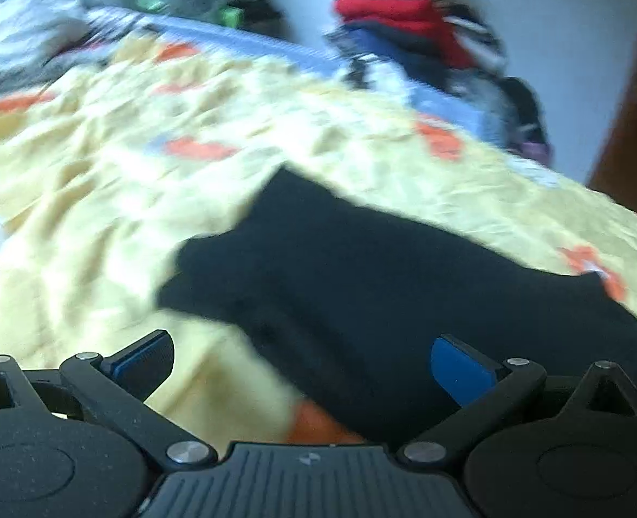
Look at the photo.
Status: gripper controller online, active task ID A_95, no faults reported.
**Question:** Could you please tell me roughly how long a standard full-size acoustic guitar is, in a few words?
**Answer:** About one metre

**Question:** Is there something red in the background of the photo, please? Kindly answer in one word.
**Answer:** Yes

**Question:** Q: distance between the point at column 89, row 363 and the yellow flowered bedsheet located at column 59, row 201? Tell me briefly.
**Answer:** Just about 201mm.

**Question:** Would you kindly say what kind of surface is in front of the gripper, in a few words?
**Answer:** A bed with a patterned sheet

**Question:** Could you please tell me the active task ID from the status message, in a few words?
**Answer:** A_95

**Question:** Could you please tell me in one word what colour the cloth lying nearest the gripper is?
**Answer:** Black

